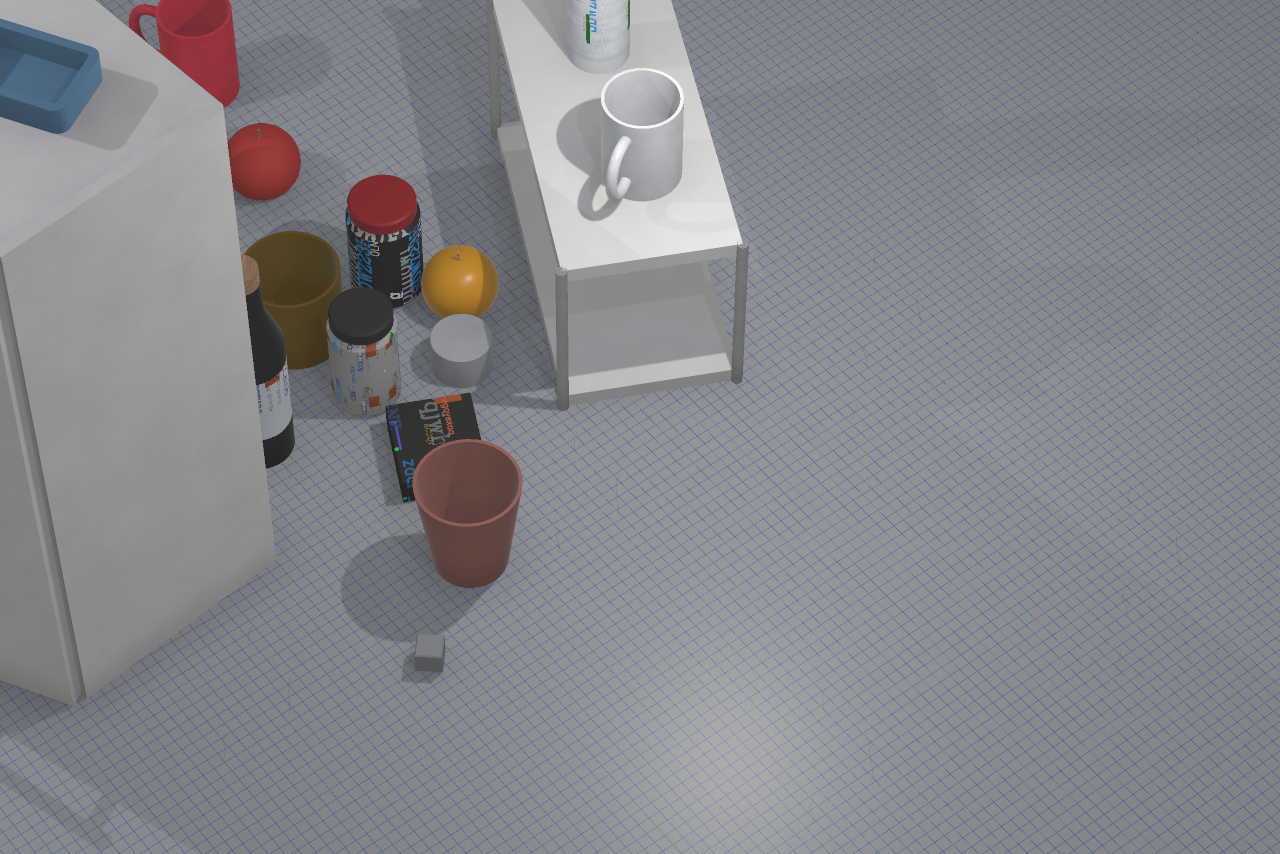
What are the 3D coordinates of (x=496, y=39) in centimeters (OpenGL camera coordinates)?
(-12.9, 34.9, -334.3)

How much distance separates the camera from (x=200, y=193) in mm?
2748

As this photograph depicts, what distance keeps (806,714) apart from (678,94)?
531 millimetres

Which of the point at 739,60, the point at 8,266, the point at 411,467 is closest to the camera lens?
the point at 8,266

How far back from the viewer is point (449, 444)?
3089 millimetres

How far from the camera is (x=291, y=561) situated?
3.143m

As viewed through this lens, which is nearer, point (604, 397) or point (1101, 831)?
point (1101, 831)

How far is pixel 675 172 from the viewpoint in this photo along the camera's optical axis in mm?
3149

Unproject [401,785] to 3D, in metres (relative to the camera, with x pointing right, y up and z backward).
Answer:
(-0.193, -0.291, -3.005)

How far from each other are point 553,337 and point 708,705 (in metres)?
0.403

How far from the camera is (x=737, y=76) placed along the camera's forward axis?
349.7cm

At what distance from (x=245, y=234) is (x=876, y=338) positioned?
1.907ft

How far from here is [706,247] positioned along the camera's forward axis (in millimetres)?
3124

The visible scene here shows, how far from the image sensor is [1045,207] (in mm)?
3398

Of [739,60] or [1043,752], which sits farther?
[739,60]

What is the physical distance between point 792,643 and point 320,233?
61.5cm

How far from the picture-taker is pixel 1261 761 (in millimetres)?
3026
